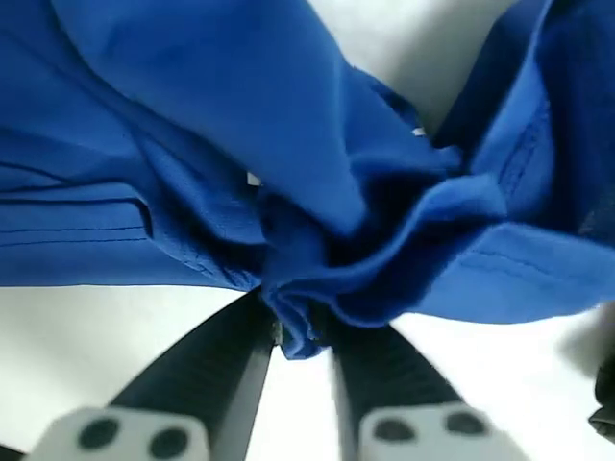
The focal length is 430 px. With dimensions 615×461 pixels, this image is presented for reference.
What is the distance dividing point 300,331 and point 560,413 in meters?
0.152

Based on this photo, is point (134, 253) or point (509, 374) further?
point (509, 374)

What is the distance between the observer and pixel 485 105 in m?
0.122

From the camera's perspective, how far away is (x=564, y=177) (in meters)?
0.128

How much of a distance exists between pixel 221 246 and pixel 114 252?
40 mm

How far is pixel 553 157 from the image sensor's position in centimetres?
12.8

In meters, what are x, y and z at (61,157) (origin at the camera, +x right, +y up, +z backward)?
(-0.085, 0.024, -0.145)

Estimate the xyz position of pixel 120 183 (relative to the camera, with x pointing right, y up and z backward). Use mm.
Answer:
(-65, 16, -145)

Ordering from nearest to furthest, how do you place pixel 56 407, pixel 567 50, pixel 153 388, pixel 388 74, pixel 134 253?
pixel 153 388 < pixel 567 50 < pixel 388 74 < pixel 134 253 < pixel 56 407

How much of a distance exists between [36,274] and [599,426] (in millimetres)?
224

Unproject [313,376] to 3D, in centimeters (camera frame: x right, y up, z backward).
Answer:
(-0.1, -6.6, -19.8)

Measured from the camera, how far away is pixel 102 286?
18.1 centimetres

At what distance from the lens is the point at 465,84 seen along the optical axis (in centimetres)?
13.5

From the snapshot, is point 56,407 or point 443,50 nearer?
point 443,50

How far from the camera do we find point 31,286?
0.601 feet

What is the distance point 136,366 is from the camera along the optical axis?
7.93 inches

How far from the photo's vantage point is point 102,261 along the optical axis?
16.2 cm

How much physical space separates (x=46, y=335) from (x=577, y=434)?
252 millimetres

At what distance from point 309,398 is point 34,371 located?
5.20 inches

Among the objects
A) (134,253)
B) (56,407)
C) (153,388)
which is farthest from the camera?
(56,407)

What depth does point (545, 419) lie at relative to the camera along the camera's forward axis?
204 millimetres

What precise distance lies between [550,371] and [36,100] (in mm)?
222
